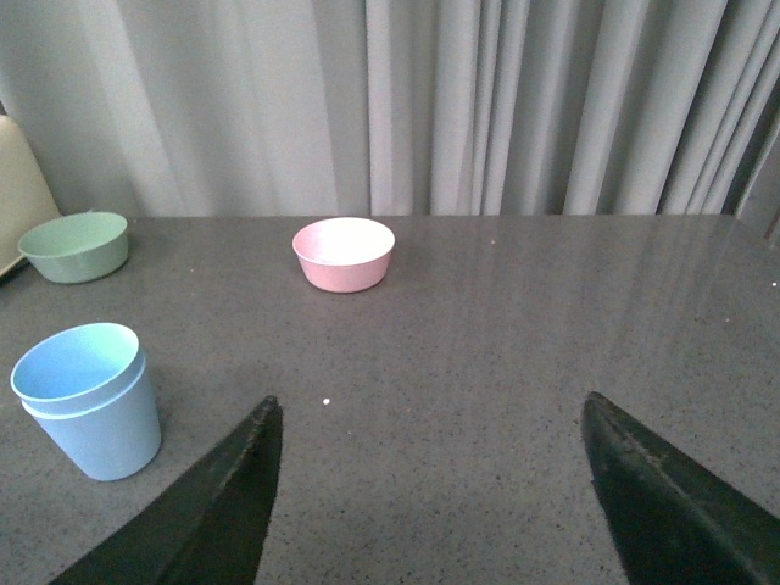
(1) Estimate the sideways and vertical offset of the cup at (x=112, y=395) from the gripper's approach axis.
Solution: 18.9 centimeters left / 14.1 centimeters down.
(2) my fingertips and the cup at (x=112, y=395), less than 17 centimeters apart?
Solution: Nope.
